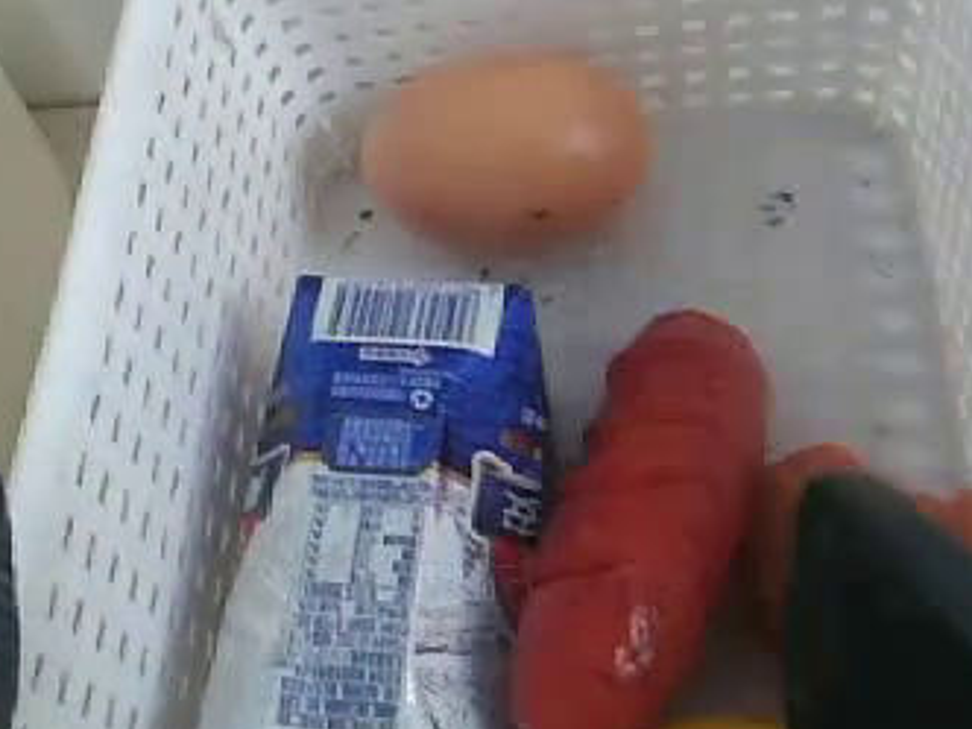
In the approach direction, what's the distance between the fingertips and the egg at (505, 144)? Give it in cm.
16.3 centimeters
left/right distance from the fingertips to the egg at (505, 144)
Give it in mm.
22 millimeters right
